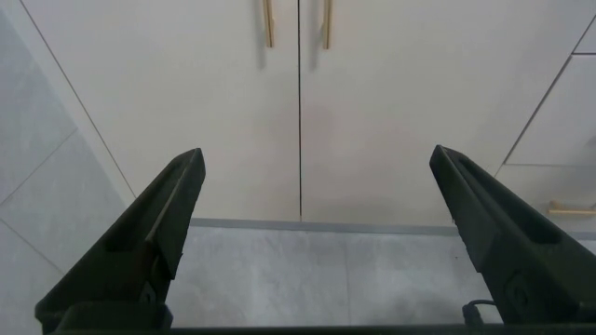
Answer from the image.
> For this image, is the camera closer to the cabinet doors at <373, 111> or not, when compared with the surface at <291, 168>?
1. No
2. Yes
2. Yes
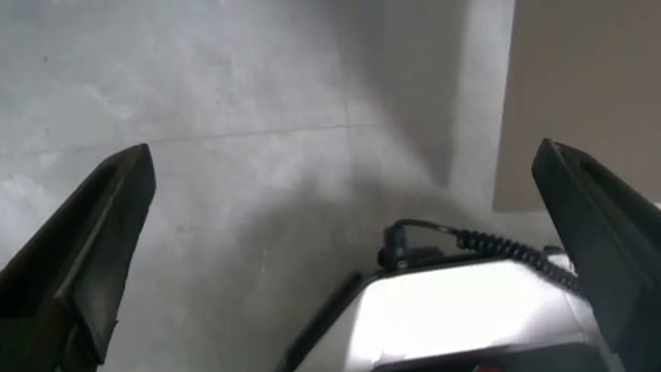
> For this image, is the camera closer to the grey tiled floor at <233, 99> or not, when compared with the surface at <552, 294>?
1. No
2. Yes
1. No
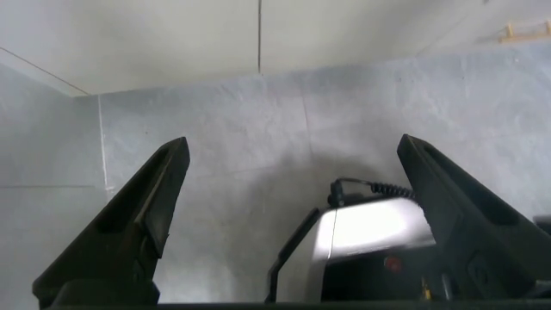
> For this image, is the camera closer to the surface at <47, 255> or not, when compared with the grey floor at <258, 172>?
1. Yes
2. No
1. Yes
